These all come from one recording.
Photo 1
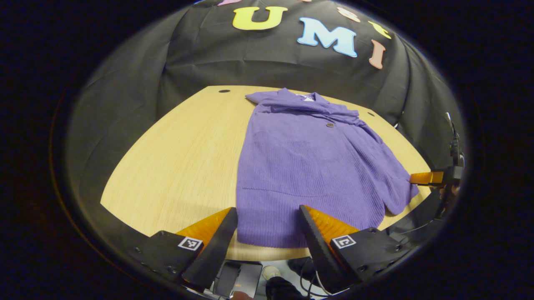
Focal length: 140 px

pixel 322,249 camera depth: 6.4 cm
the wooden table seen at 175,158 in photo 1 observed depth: 21.6 cm
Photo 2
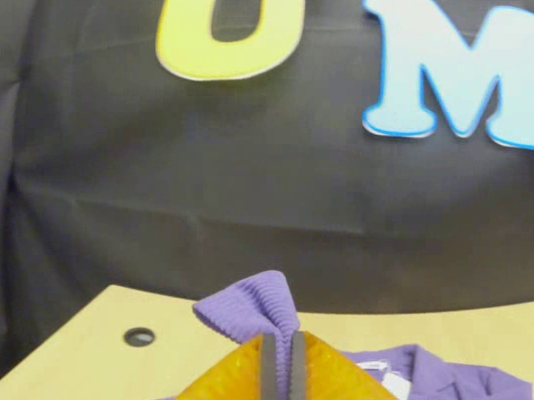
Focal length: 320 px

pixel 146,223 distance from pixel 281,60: 43.2 cm
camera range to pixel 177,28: 49.1 cm
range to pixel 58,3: 51.9 cm
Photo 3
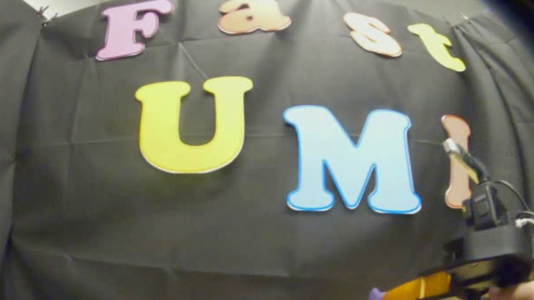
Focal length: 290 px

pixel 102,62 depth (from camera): 77.4 cm
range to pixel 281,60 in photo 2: 46.9 cm
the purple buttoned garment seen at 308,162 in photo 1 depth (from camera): 24.2 cm
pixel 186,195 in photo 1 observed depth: 16.3 cm
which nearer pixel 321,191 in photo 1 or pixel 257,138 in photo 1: pixel 321,191 in photo 1
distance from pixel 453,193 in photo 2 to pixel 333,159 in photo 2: 21.5 cm
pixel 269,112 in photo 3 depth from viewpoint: 72.7 cm
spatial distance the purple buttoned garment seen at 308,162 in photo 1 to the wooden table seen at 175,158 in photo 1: 25.9 cm
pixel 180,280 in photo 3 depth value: 63.4 cm
